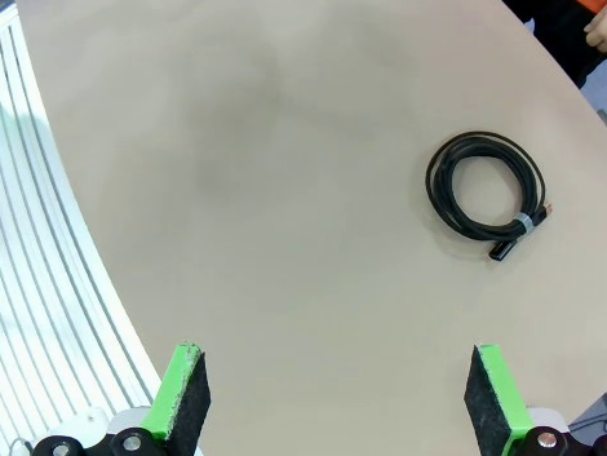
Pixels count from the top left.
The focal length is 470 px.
From this vantage point, how far off is the spot at x=479, y=128?
50.2 cm.
Let me check the distance from the spot at x=505, y=255 to the spot at x=479, y=128.
14.9 cm.
does the spot at x=36, y=173 sit further than 100 cm away from the lens
(yes/no)
No.
Distance of the spot at x=54, y=345 from the lens?
60.6 cm.
